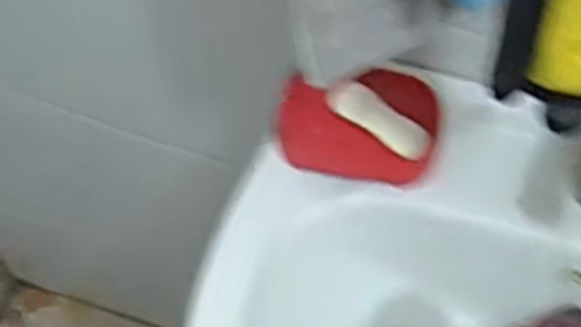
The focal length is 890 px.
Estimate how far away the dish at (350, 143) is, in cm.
72.1
